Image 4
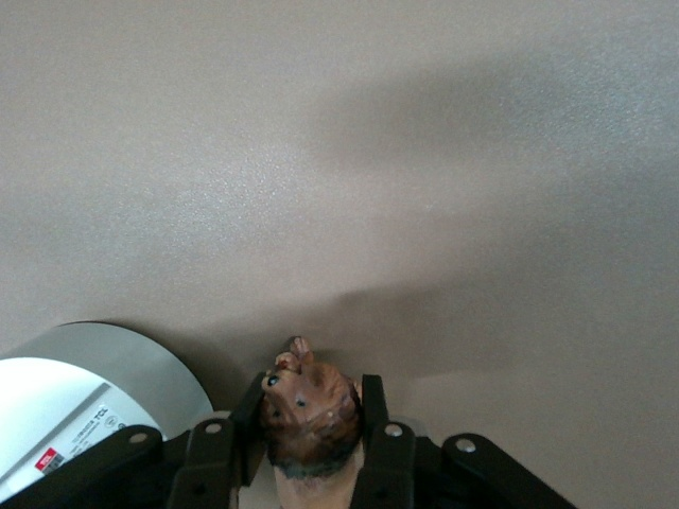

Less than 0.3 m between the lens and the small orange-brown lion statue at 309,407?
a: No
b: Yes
b
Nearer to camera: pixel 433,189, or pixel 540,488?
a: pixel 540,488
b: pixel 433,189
a
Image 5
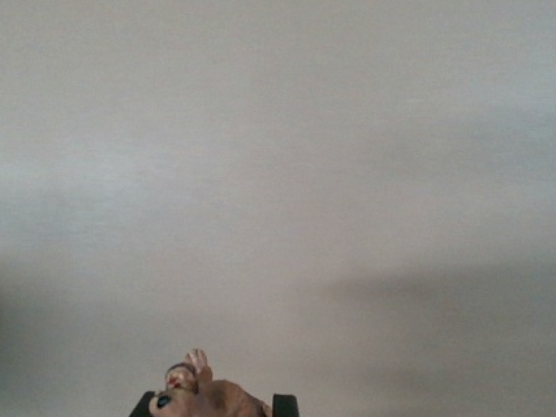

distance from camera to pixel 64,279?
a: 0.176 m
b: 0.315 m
b
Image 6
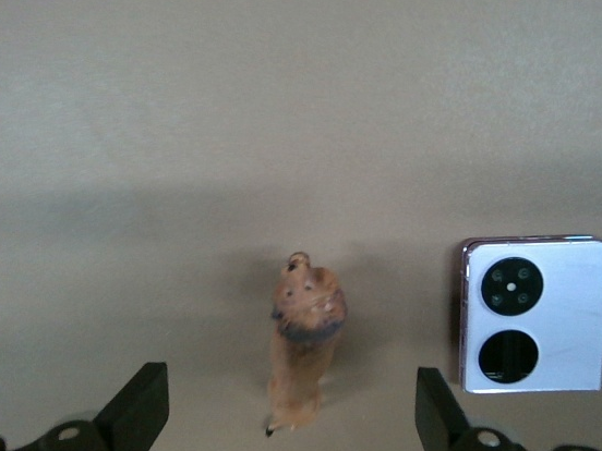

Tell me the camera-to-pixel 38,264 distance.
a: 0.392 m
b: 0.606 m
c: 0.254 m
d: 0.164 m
c
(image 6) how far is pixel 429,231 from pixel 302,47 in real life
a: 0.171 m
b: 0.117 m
b
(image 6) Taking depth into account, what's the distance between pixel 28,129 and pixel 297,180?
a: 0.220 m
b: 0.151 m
b
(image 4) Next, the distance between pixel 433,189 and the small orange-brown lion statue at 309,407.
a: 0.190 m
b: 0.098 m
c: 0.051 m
b
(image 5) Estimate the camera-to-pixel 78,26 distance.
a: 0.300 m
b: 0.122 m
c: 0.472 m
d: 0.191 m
a
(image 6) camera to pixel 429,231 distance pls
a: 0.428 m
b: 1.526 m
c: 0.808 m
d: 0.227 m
d
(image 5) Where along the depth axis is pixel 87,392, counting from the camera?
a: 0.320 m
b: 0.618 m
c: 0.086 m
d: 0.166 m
a
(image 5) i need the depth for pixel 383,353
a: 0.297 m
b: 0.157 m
a
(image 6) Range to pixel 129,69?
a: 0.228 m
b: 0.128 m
a
